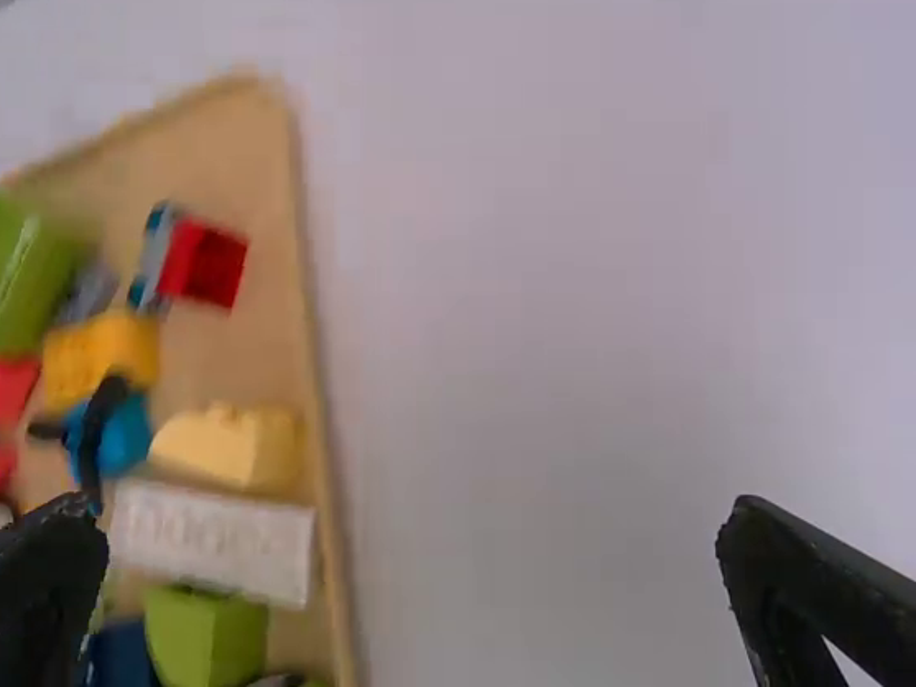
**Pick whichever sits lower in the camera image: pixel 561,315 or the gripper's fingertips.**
the gripper's fingertips

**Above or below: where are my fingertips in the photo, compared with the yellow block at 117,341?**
below

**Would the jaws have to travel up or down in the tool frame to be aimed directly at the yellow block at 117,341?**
down

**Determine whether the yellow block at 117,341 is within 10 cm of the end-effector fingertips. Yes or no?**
no

